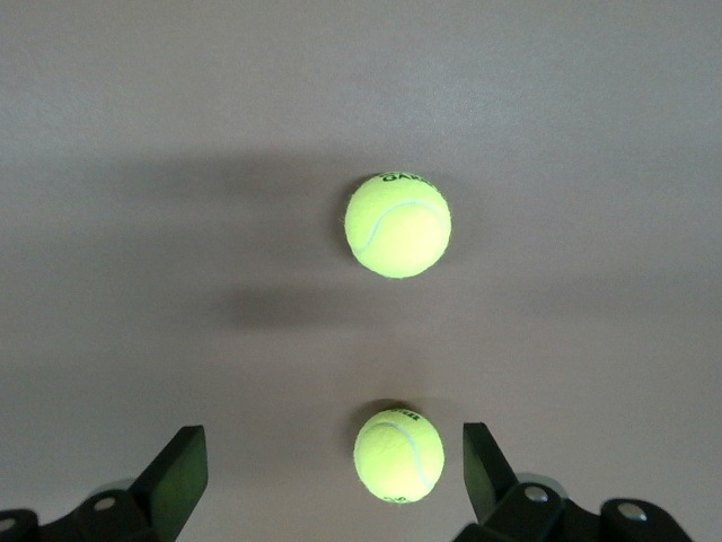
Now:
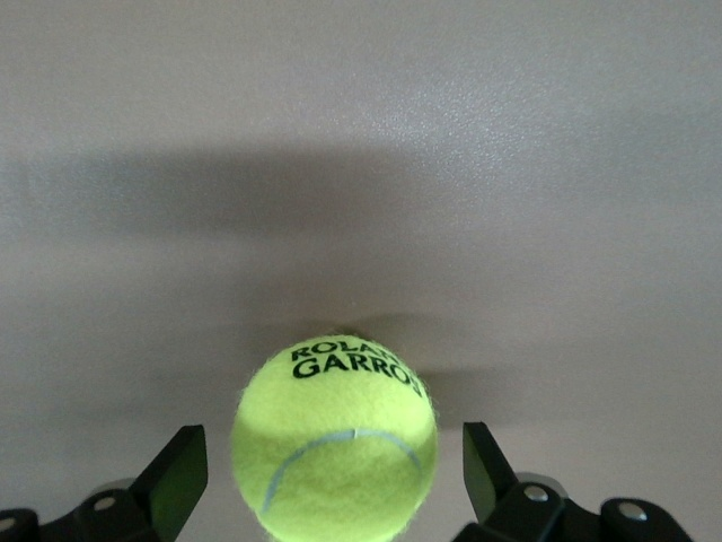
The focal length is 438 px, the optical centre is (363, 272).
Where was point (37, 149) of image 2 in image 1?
[237, 63]
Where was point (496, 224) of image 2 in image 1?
[487, 119]
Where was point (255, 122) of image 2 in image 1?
[360, 54]
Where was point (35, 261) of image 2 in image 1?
[227, 129]
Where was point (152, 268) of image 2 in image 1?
[294, 136]
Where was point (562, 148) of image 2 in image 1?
[525, 77]
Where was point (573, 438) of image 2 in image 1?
[525, 252]
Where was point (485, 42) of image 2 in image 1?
[487, 16]
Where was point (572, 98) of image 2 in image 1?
[531, 49]
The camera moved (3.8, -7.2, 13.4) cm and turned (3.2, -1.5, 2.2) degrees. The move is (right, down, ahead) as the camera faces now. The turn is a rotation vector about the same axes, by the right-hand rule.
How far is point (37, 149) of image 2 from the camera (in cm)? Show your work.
Same point in image 1: (237, 63)
Lens distortion: small
With the camera's turn undone = (237, 63) rotated by (-3.2, 1.5, -2.2) degrees = (245, 98)
Shift in x = 245 − 37 = 208 px
Pixels from centre = 245 − 363 = -118 px
Depth = (focal length × move right − pixels from centre × move ahead) ÷ shift = (438 × 3.8 − (-118) × 13.4) ÷ 208 = (1664.4 − (-1581.2)) ÷ 208 = 3245.6 ÷ 208 = 15.6 cm
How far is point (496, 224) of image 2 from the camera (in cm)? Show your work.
Same point in image 1: (487, 119)
Lens distortion: small
With the camera's turn undone = (487, 119) rotated by (-3.2, 1.5, -2.2) degrees = (492, 140)
Shift in y = 140 − 224 = -84 px
Pixels from centre = 140 − 272 = -132 px
Depth = (focal length × move down − pixels from centre × move ahead) ÷ shift = (438 × (-7.2) − (-132) × 13.4) ÷ (-84) = (-3153.6 − (-1768.8)) ÷ (-84) = -1384.8 ÷ (-84) = 16.5 cm
